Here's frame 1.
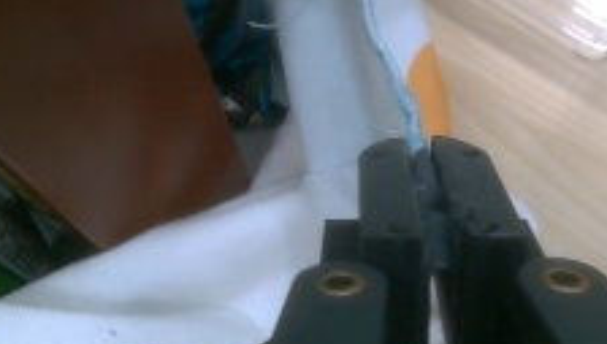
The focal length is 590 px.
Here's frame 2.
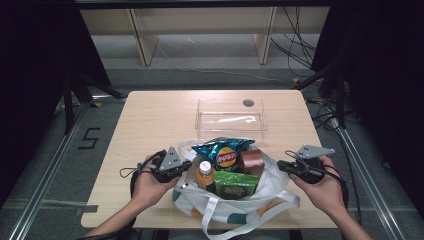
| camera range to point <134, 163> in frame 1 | 156 mm. |
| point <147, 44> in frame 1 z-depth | 136 mm. |
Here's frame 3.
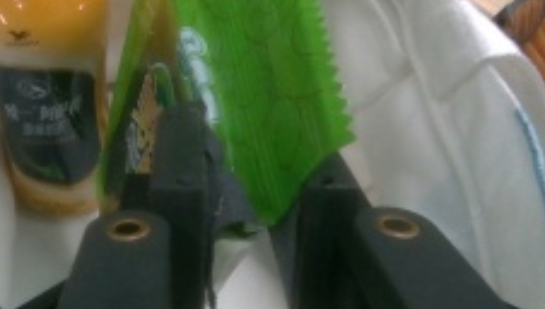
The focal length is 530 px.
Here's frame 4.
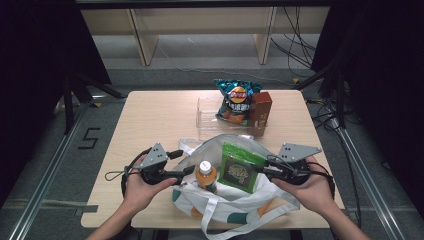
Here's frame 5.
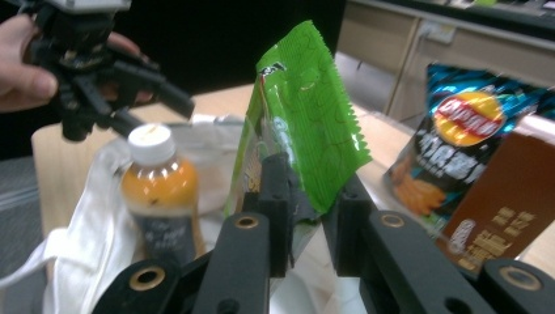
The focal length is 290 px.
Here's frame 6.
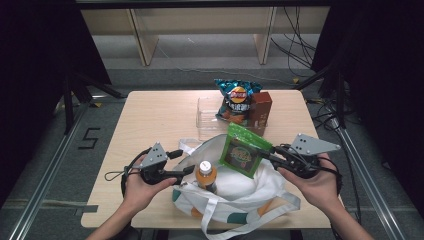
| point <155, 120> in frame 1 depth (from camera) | 153 mm. |
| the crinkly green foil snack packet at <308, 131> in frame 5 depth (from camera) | 102 mm. |
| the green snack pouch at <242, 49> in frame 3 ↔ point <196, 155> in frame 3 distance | 27 mm. |
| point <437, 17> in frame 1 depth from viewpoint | 266 mm. |
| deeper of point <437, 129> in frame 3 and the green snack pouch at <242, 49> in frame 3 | Point <437, 129> in frame 3. |
